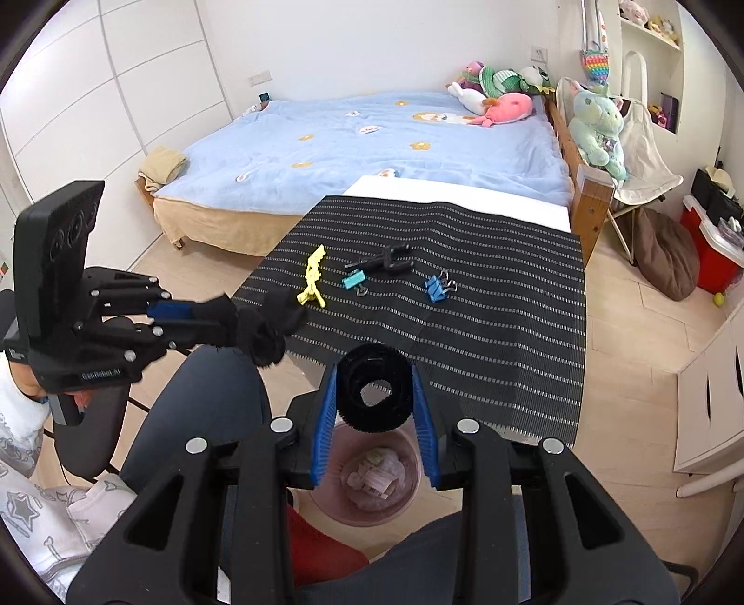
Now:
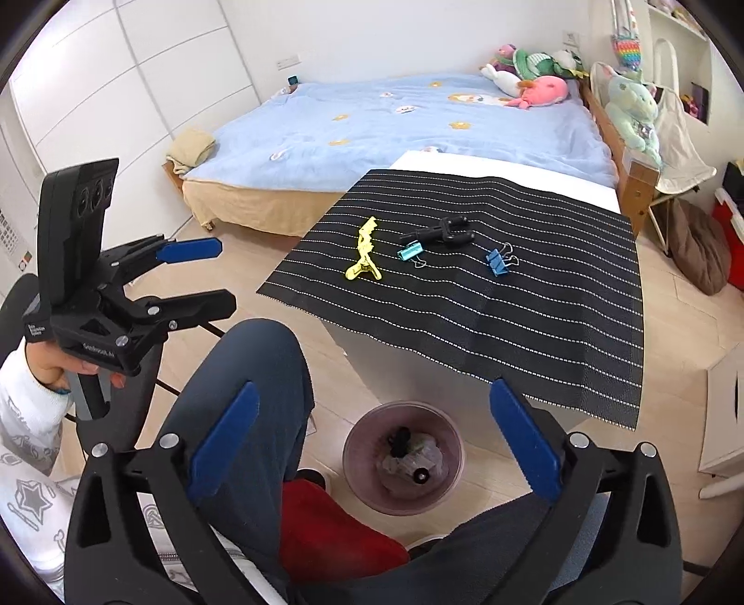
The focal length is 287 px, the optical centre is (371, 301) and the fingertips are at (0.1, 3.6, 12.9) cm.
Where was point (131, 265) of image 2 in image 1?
[111, 302]
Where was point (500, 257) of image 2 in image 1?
[438, 283]
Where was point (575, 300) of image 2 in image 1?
[512, 322]
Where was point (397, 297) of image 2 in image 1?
[339, 324]
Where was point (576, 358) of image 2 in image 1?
[509, 379]
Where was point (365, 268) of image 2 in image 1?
[310, 296]
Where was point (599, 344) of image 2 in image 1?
[534, 364]
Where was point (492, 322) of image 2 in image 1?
[427, 346]
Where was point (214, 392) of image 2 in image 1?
[184, 409]
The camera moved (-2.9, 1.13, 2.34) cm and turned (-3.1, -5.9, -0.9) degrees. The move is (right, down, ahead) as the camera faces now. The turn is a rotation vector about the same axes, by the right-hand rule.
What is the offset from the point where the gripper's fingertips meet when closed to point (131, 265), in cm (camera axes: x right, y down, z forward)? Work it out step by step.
In image 1: (111, 302)
Lens distortion: too large to triangulate
Depth by eye: about 16.5 cm
Right of the camera: about -18.9 cm
Down from the camera: about -2.9 cm
From the fingertips = (right, down, depth) - fingertips = (-18.9, -2.9, 16.5) - (0.1, 3.6, 12.9) = (-19.0, -6.5, 3.6) cm
Between the fingers? no
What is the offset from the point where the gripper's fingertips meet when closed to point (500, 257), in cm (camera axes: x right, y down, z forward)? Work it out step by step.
In image 1: (438, 283)
Lens distortion: too large to triangulate
Depth by eye: about 26.8 cm
Right of the camera: about 13.0 cm
Down from the camera: about -4.5 cm
From the fingertips = (right, down, depth) - fingertips = (13.0, -4.5, 26.8) - (0.1, 3.6, 12.9) = (12.9, -8.1, 13.9) cm
Between the fingers? no
